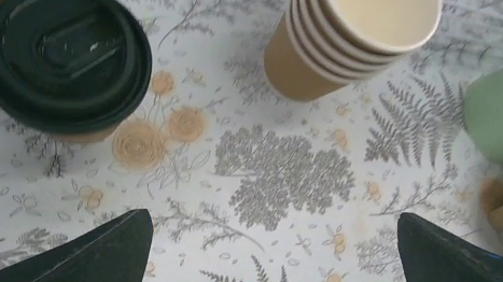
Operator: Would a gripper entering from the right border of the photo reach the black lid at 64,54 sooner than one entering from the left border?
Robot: no
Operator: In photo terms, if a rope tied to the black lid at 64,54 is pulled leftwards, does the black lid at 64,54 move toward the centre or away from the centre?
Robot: away from the centre
